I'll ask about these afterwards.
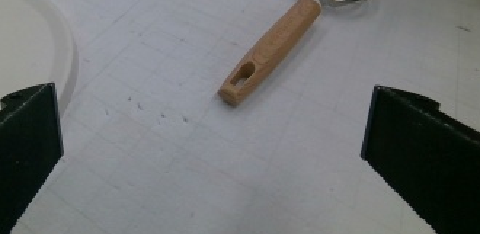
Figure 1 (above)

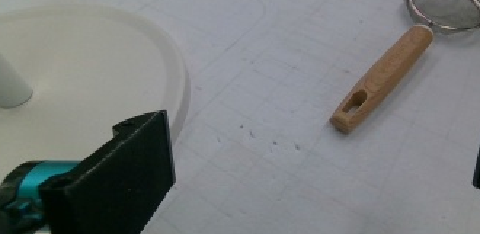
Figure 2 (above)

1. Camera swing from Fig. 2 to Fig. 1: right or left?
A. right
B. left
A
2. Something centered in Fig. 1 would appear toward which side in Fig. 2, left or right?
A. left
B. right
B
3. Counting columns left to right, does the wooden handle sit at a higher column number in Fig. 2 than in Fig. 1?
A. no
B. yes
B
